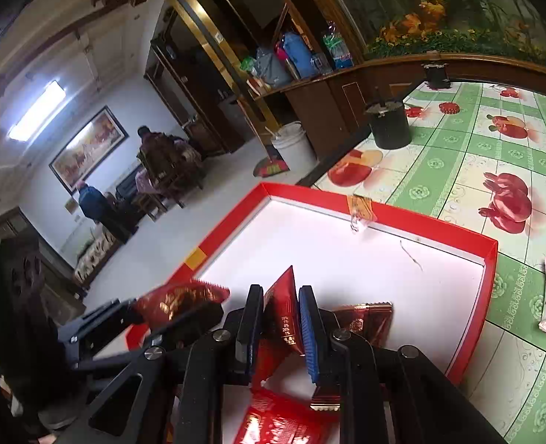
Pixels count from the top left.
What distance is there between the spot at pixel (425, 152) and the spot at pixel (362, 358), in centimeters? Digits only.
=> 27.7
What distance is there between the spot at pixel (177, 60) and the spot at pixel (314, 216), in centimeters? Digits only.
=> 389.7
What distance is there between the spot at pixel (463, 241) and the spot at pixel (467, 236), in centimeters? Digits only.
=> 0.7
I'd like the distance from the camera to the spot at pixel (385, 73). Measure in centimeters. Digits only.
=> 97.7
